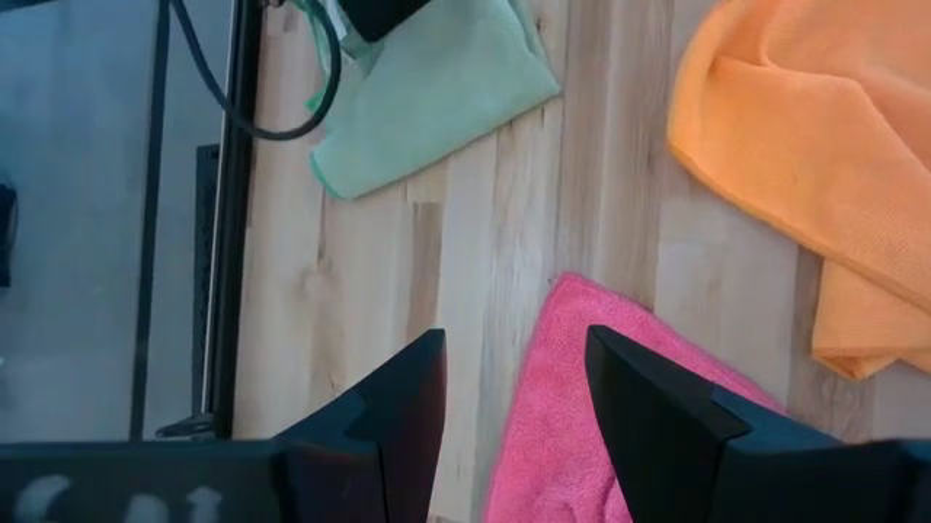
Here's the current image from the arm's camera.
need to line the fingers up with the orange towel located at (800, 115), which way, left or right? Answer: right
What advance is still needed to bring the fingertips level with the orange towel located at (800, 115)? Use millimetres. Digits only. Answer: 220
Need to align with the green towel located at (454, 73): what's my horizontal and vertical correction? Use millimetres. Digits only. Use signs: + is right and up. Answer: (-25, 74)
how far left-right is the cloth located at (554, 481) relative to the hand
Use millimetres. Digits only. Use signs: + is right. Answer: 54
What forward distance along the gripper's pointing direction separates the fingertips from the green towel located at (454, 73)? Use millimetres. Digits only. Answer: 342
